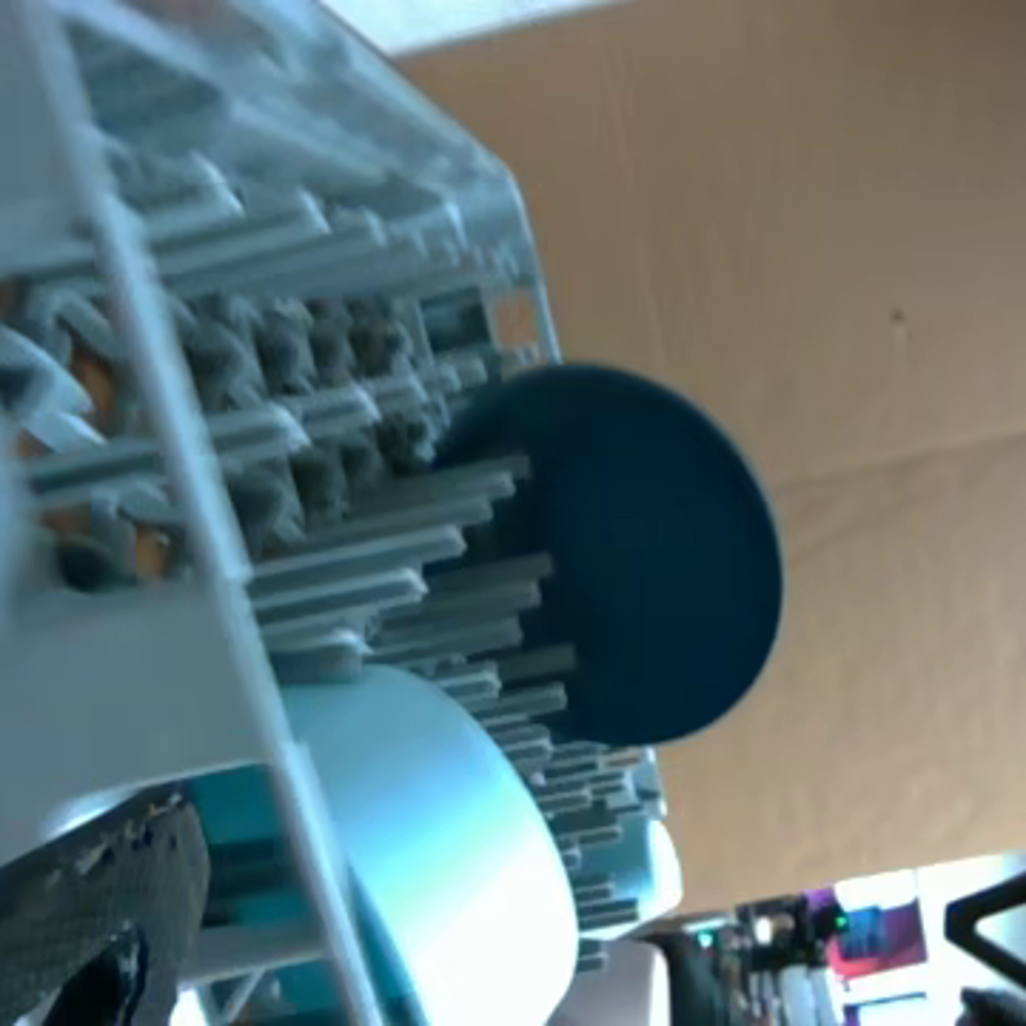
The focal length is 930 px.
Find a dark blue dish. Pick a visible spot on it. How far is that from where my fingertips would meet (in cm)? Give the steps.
Where the fingertips would meet: at (636, 842), depth: about 9.5 cm
Dark blue dish: at (642, 503), depth: about 45.9 cm
Ahead = object depth - fingertip depth = 45.9 - 9.5 = 36.4 cm
Right of the fingertips: about -0.1 cm
Down from the fingertips: about -3.9 cm
Total distance = sqrt(ahead^2 + right^2 + down^2) = sqrt(36.4^2 + (-0.1)^2 + (-3.9)^2) = 36.6 cm
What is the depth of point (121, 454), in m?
0.160
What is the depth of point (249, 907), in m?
0.177
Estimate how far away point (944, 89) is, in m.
0.713
